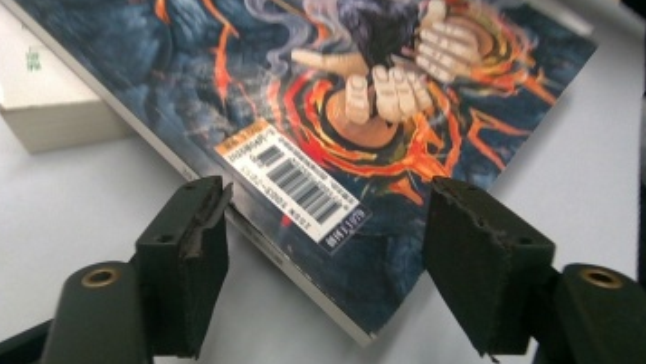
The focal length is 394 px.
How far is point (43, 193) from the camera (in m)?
0.119
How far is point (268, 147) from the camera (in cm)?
11.8
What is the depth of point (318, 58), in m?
0.134
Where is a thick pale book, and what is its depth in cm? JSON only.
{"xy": [45, 104], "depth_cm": 11.5}
